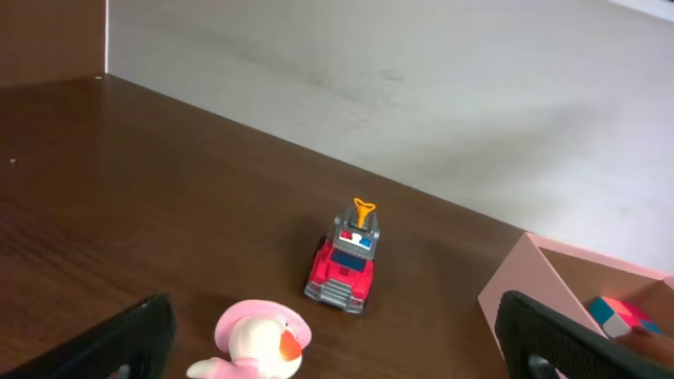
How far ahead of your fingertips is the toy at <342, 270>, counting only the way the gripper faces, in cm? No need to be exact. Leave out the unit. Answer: 18
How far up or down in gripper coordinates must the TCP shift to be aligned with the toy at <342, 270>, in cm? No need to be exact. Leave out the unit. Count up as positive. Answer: -13
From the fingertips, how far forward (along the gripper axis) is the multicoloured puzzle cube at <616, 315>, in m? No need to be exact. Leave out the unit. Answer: 0.20
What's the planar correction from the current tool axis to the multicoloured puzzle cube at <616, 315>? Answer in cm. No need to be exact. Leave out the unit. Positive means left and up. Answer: -30, -21
